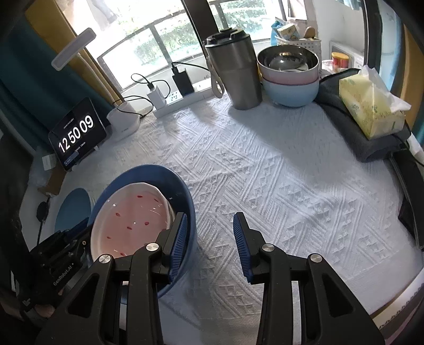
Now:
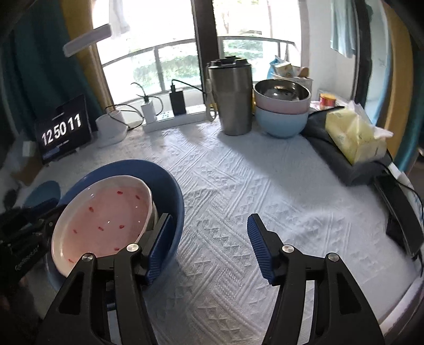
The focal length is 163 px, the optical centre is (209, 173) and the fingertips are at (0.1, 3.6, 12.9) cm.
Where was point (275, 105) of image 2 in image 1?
[282, 77]
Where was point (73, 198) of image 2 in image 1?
[98, 212]
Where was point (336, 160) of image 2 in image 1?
[351, 132]
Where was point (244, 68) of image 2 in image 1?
[243, 42]
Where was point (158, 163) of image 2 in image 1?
[174, 150]
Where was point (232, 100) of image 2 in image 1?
[236, 77]
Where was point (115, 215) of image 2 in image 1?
[139, 215]
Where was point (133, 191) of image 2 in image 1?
[150, 194]
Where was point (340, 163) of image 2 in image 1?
[355, 136]
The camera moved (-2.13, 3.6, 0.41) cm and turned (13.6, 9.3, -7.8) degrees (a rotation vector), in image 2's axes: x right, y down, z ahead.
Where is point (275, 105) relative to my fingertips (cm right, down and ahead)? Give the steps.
Match in image 1: (282, 77)
Lens distortion: too large to triangulate
Depth by eye ≈ 25.6 cm
Right of the camera ≈ 11.7 cm
Down from the camera ≈ -12.1 cm
Offset = (right, down, depth) − fingertips = (11.7, -12.1, 25.6) − (0.1, 3.6, 12.9) = (11.6, -15.7, 12.7) cm
Would the fingertips close on that exact spot? no
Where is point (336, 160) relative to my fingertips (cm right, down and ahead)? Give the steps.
Match in image 1: (351, 132)
Lens distortion: too large to triangulate
Depth by eye ≈ 22.0 cm
Right of the camera ≈ 22.1 cm
Down from the camera ≈ -2.3 cm
Offset = (right, down, depth) − fingertips = (22.1, -2.3, 22.0) − (0.1, 3.6, 12.9) = (22.0, -5.9, 9.1) cm
Would the fingertips close on that exact spot? no
